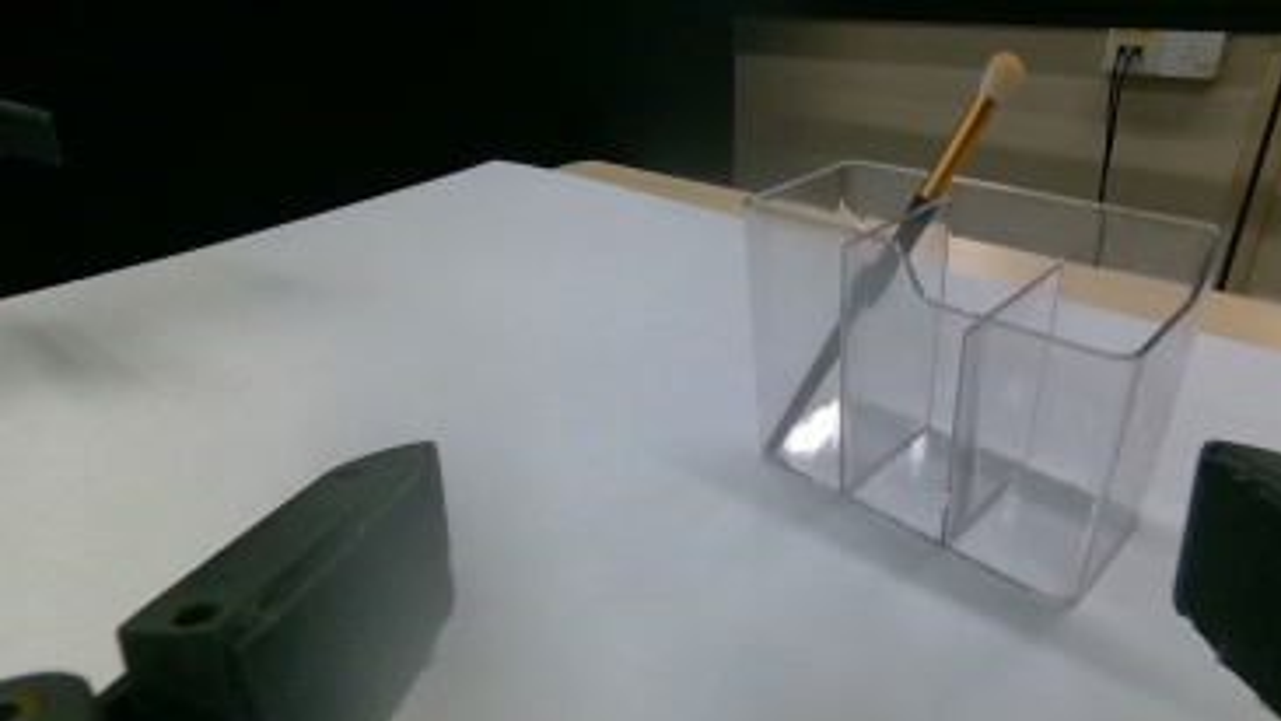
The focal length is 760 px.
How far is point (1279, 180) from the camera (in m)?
1.243
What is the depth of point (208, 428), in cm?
33.7
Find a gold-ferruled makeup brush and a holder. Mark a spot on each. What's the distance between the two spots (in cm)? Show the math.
Gold-ferruled makeup brush: pixel (1006, 68), depth ≈ 23.3 cm
Holder: pixel (971, 323), depth ≈ 20.0 cm
Difference in the image plane ≈ 8.5 cm
Depth difference = 23.3 - 20.0 = 3.3 cm
Total distance = √(difference in the image plane² + depth difference²) = √(8.5² + 3.3²) = 9.1 cm
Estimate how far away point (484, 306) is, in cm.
43.1
